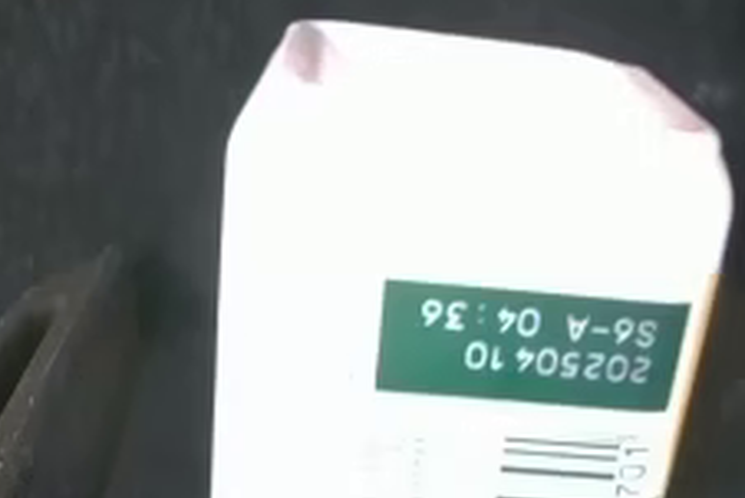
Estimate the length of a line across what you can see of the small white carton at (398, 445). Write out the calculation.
Actual size ≈ 3.9 cm
Endpoints: (213, 436), (674, 460)
Size in the image = √((674 − 213)² + (460 − 436)²) = 462 px
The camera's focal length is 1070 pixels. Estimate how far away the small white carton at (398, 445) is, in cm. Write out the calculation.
Depth = focal length × actual size ÷ size in the image = 1070 × 3.9 ÷ 462 = 9.0 cm
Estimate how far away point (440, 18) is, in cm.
10.8
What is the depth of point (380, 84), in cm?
8.8
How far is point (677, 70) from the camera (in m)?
0.11
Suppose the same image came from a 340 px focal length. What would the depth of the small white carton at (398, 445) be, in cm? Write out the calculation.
Depth = focal length × actual size ÷ size in the image = 340 × 3.9 ÷ 462 = 2.9 cm
